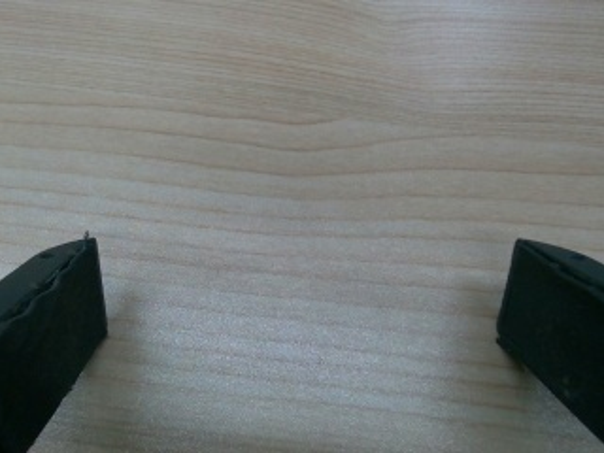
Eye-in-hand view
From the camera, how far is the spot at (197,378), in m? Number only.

0.089

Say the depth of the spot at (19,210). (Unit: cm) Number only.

10.3

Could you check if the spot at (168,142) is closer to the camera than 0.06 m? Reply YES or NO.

NO

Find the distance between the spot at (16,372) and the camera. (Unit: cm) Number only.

5.5

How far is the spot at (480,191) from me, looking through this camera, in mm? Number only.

118

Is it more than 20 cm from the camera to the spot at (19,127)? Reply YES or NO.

NO

